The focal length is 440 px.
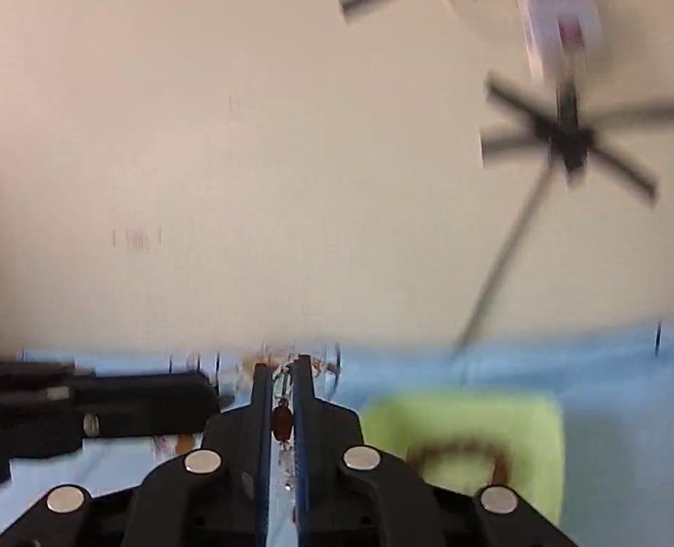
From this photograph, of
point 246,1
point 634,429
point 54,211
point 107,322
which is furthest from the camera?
point 107,322

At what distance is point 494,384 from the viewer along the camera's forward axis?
42.2 cm

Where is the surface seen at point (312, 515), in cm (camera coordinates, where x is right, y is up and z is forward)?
(-0.3, -4.1, 6.6)

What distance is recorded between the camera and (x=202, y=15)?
15.14 inches

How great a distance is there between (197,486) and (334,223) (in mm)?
394

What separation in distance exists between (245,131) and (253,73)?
62mm

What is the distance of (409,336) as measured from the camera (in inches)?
18.88

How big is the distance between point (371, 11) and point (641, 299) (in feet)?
1.319

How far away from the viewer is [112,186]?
49.1 cm

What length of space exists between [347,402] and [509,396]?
0.181 metres

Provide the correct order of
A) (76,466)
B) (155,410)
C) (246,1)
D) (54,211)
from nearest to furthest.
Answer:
(155,410) → (246,1) → (76,466) → (54,211)

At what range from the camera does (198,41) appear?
0.397 meters

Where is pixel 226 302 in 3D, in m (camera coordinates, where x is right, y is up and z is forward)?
(-0.132, -0.036, 0.519)

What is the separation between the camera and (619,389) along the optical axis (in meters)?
0.363

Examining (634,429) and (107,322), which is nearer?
(634,429)

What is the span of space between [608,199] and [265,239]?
365 millimetres

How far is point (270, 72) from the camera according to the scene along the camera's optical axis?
399 millimetres

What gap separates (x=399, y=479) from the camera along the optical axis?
0.070m

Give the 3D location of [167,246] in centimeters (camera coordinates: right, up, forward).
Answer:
(-20.5, 3.2, 50.8)

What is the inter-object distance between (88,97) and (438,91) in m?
0.407

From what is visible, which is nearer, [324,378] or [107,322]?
[324,378]

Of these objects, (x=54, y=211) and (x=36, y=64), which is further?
(x=54, y=211)

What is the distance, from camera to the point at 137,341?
0.582m
